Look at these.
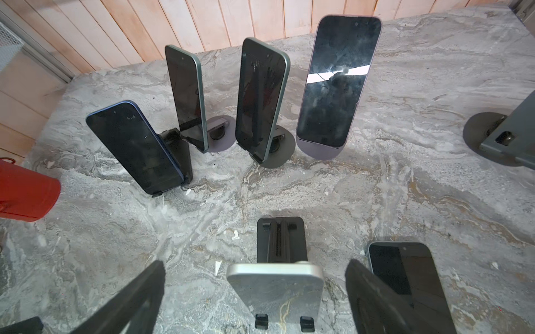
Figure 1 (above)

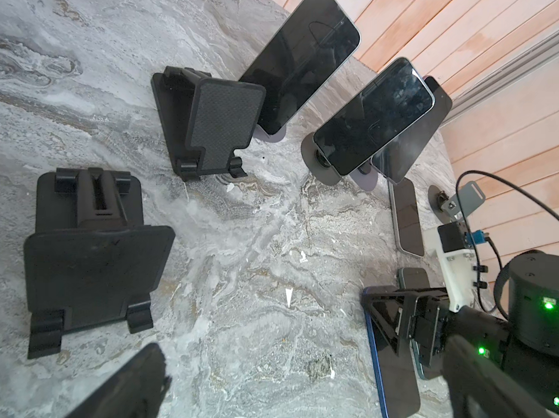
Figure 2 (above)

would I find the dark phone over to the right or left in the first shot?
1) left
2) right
1
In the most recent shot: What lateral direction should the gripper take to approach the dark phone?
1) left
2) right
2
